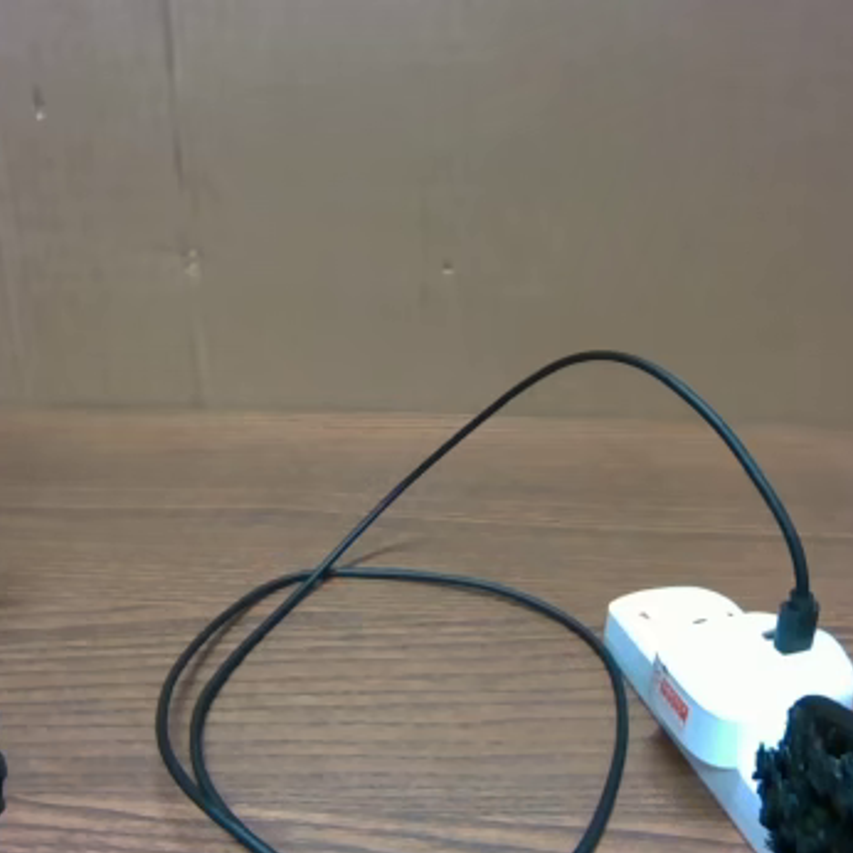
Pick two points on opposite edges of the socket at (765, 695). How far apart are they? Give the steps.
Actual size ~ 7.1 cm
Edge pixels: (685, 756), (837, 642)
Apparent size = sqrt((837 - 685)**2 + (756 - 642)**2) = 190 px
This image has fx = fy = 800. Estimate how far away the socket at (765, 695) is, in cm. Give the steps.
Distance = focal length * actual size / apparent size = 800 * 7.1 / 190 = 29.9 cm
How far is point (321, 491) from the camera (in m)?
0.517
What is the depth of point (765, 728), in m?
0.274
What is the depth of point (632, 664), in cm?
35.0
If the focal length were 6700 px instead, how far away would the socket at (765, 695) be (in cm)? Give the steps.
Distance = focal length * actual size / apparent size = 6700 * 7.1 / 190 = 250.4 cm
